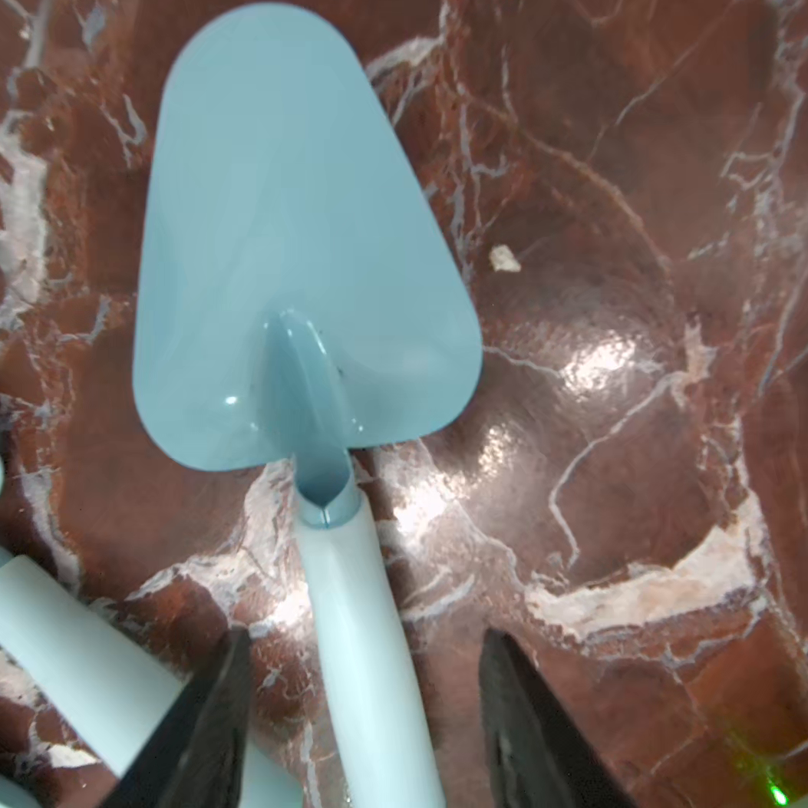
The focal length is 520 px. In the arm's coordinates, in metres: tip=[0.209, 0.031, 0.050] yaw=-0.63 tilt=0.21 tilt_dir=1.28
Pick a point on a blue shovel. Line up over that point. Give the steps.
Blue shovel: at (295, 229)
Where the gripper would land: (376, 546)
Error right in the image ≈ -0.021 m
Error up in the image ≈ 0.069 m
Image right, in the arm's axes = (cos(yaw), sin(yaw)) = (cos(-0.63), sin(-0.63)) = (0.808, -0.589)
Image up, in the arm's axes = (-sin(yaw), cos(yaw)) = (0.589, 0.808)
Move = error right * image right + error up * image up = -0.021 * (0.808, -0.589) + 0.069 * (0.589, 0.808) = (0.024, 0.068) m
Target = tip + move = (0.209, 0.031) + (0.024, 0.068) = (0.233, 0.099) m
Length of the move = sqrt(0.024^2 + 0.068^2) = 0.072 m
Already lined up (within 0.02 m)? 0.072 >= 0.02, so no
